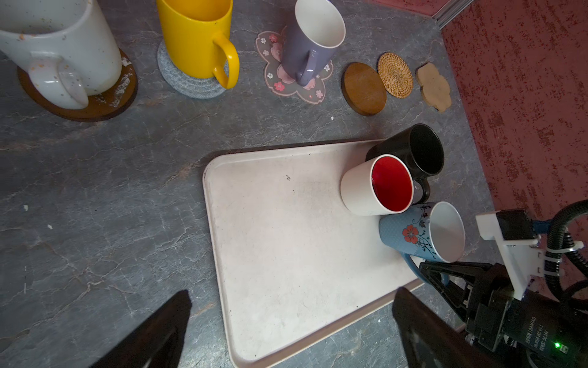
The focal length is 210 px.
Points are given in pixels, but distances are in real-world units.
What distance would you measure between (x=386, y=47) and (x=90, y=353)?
709mm

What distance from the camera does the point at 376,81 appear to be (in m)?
0.449

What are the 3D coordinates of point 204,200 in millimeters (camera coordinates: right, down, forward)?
(-121, 24, 287)

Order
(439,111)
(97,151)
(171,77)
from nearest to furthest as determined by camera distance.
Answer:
1. (97,151)
2. (171,77)
3. (439,111)

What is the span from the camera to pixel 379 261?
1.228 feet

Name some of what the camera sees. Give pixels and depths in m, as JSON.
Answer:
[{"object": "light blue cup", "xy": [410, 236], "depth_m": 0.314}, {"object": "yellow cup", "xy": [194, 38], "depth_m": 0.237}, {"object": "rattan round", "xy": [395, 75], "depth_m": 0.486}, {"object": "cork coaster", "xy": [434, 86], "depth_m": 0.534}, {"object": "brown disc", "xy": [364, 87], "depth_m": 0.431}, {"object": "lavender cup", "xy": [309, 51], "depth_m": 0.310}]

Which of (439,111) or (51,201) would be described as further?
(439,111)

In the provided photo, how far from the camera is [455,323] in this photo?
0.421 meters

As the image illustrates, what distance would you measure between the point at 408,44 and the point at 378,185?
1.324 feet

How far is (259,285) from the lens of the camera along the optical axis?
290 millimetres

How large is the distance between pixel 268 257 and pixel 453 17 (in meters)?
0.839

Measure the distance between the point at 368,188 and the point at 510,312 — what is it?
0.647 ft

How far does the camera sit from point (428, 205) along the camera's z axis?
1.030 ft

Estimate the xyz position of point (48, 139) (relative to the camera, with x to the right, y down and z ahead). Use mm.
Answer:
(-281, -47, 238)

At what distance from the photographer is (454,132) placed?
54.3cm

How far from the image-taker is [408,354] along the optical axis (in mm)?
84

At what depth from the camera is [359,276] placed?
0.353 metres

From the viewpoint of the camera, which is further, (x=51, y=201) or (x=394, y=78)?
(x=394, y=78)
